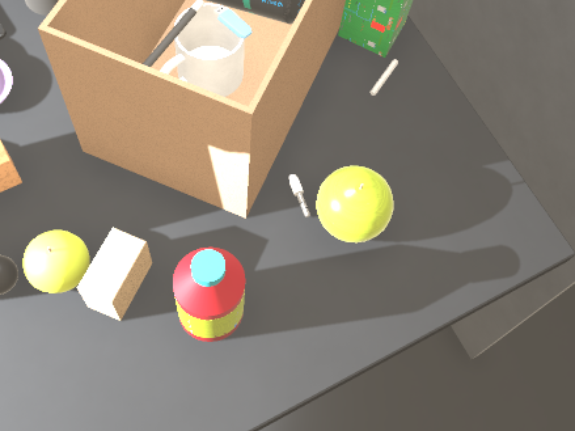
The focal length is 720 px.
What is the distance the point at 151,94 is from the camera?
2.119 ft

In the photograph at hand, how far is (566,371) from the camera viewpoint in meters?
1.534

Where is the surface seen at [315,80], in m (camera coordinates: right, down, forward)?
(0.034, -0.168, 0.887)

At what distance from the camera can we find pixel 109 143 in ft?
2.546

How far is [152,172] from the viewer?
31.40 inches

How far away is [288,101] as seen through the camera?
2.512 ft

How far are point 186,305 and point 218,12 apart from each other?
337 millimetres

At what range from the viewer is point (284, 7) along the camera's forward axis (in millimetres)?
757

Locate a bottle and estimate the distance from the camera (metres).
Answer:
[210,294], 0.651 metres

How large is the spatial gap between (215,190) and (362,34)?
0.289 m

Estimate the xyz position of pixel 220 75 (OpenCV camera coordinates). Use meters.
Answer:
(-0.076, -0.160, 0.820)

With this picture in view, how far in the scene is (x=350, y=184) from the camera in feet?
2.453

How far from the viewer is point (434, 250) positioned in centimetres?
80.7

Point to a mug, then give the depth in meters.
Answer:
(208,43), 0.884 meters
